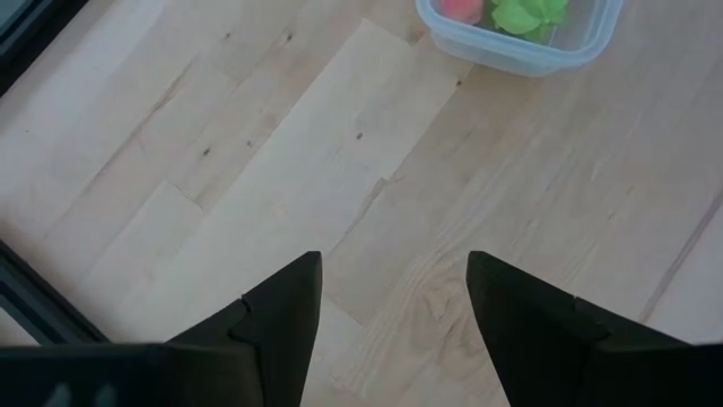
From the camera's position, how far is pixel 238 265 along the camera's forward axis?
26.2cm

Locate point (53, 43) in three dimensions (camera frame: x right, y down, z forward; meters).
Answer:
(-0.262, -0.138, 0.305)

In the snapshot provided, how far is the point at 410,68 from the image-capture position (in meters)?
0.28

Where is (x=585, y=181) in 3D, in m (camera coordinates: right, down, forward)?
(0.155, -0.018, 0.255)

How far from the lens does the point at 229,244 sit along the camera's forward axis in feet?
0.87

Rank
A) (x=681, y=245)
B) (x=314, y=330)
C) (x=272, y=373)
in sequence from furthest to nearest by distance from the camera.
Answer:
(x=681, y=245)
(x=314, y=330)
(x=272, y=373)

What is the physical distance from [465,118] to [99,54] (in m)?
0.30

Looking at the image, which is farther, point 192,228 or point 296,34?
point 296,34

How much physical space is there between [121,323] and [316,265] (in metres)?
0.24

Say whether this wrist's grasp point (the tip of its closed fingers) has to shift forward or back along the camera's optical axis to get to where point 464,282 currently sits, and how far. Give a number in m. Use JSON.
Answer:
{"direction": "forward", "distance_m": 0.139}

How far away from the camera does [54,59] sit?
11.91 inches

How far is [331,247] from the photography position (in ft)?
0.85

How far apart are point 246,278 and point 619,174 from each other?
0.27m

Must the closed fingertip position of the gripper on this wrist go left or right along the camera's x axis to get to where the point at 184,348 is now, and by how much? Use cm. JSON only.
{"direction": "left", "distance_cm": 2.9}

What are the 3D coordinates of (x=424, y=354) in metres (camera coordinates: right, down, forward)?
(0.040, 0.098, 0.243)

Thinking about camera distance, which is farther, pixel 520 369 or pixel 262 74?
pixel 262 74

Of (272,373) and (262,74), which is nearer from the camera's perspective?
(272,373)

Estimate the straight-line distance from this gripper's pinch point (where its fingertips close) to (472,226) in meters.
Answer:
0.16

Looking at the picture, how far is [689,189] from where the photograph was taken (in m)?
0.25

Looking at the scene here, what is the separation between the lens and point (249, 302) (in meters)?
0.07

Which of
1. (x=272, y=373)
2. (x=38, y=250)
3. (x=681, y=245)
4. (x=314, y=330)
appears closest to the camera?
(x=272, y=373)

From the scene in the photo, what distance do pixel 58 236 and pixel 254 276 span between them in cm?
15.9

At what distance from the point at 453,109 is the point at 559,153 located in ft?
0.27

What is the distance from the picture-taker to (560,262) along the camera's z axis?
9.71 inches

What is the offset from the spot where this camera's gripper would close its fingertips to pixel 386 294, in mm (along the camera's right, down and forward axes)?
(5, 41, 142)

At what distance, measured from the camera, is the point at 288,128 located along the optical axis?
0.909 ft

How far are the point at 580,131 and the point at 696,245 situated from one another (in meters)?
0.11
